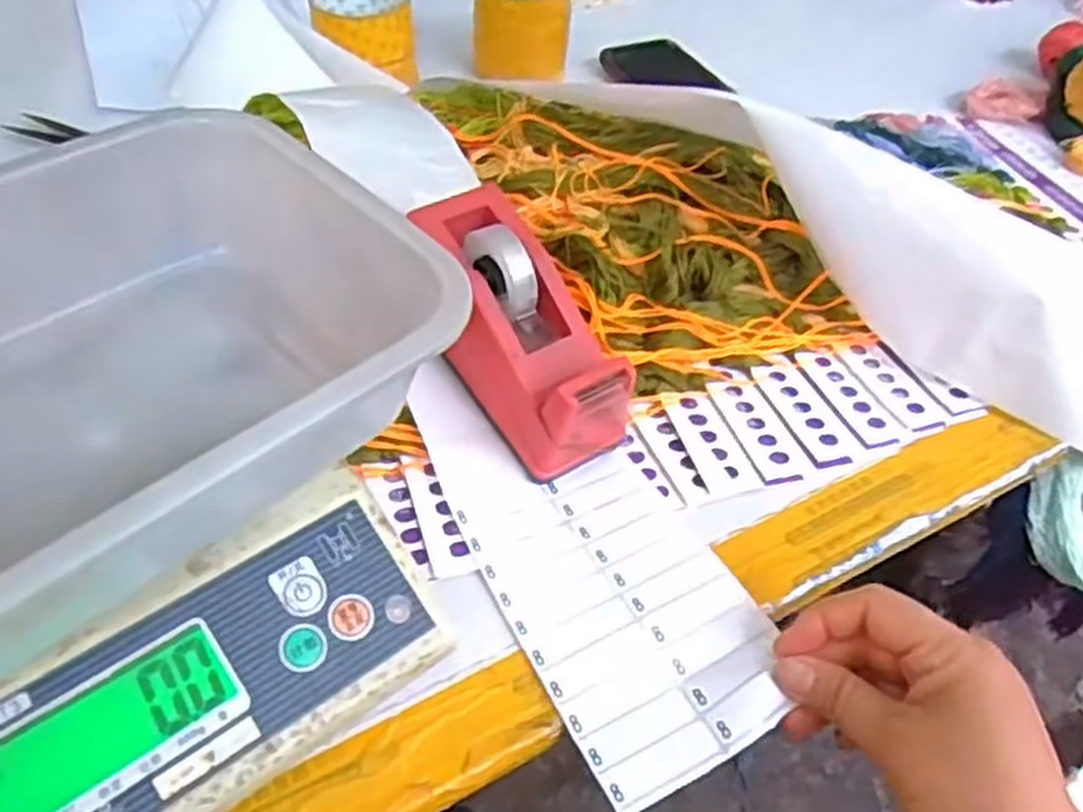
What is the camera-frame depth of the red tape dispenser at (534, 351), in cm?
46.8
